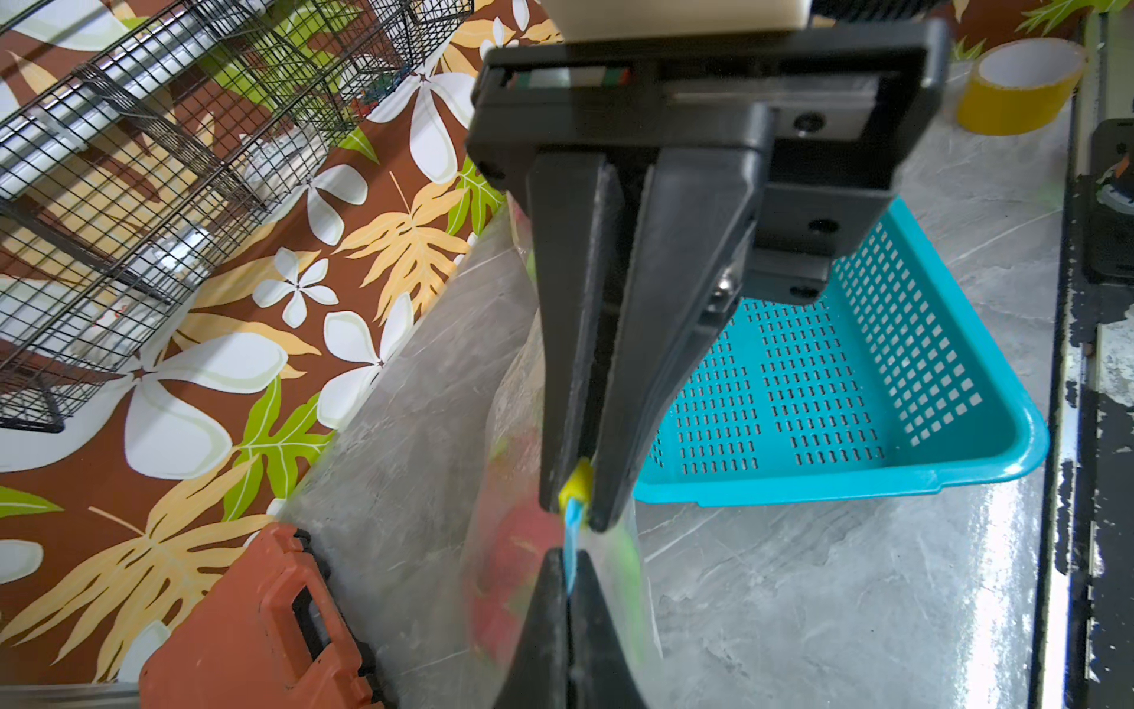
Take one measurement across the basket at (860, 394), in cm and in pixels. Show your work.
True size ≈ 22.5 cm
Opposite edges: (700, 505), (981, 323)
Size in the image = √((981 − 700)² + (505 − 323)²) = 335 px
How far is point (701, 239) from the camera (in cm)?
7.8
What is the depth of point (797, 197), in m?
0.096
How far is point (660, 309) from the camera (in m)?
0.082
